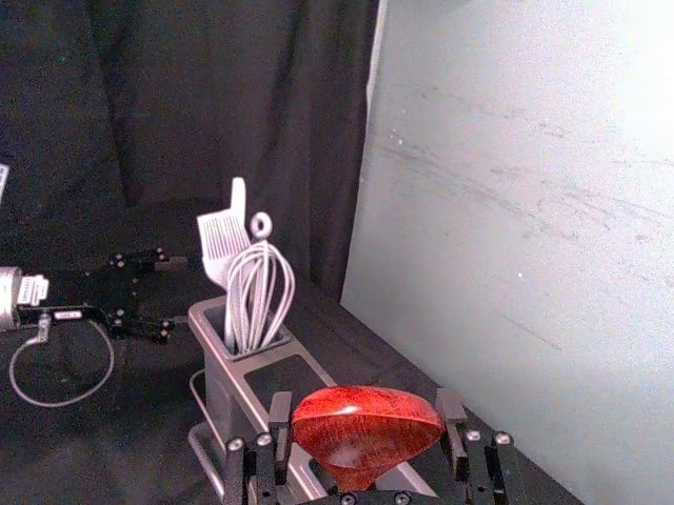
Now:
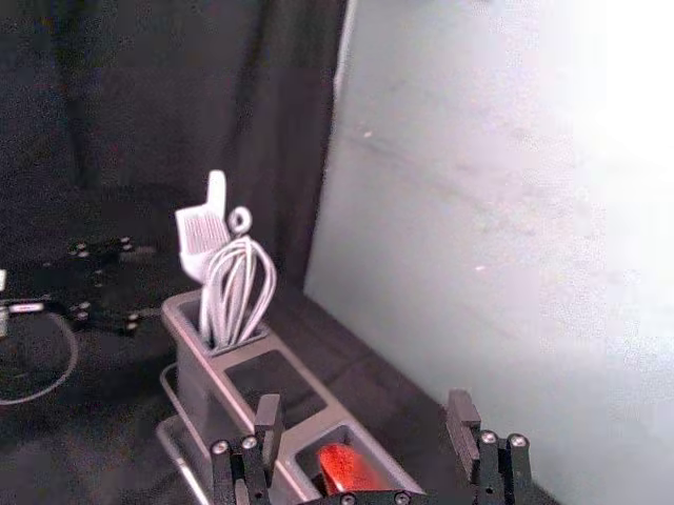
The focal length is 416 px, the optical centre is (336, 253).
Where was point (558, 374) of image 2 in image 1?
[610, 388]
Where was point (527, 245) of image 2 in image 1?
[570, 250]
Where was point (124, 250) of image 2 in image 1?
[158, 260]
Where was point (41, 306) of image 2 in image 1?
[80, 314]
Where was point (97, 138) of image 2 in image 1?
[140, 156]
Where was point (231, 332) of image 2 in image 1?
[253, 337]
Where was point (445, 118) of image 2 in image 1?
[479, 122]
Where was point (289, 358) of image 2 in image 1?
[310, 363]
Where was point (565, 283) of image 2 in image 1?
[613, 290]
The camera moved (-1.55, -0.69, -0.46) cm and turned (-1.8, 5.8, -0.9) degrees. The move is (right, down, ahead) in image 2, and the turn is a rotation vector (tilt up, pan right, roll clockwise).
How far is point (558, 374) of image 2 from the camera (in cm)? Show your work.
In image 1: (610, 388)
Lens distortion: small
Without the rotation = (610, 388) rotated by (1.8, -5.8, 0.9) degrees = (549, 370)
Parallax in x = 549 - 558 = -9 px, too small to triangulate
Estimated depth ≈ 70.4 cm
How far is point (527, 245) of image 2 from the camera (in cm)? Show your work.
In image 1: (570, 250)
Lens distortion: small
Without the rotation = (570, 250) rotated by (1.8, -5.8, 0.9) degrees = (518, 241)
Parallax in x = 518 - 527 = -9 px, too small to triangulate
Estimated depth ≈ 69.0 cm
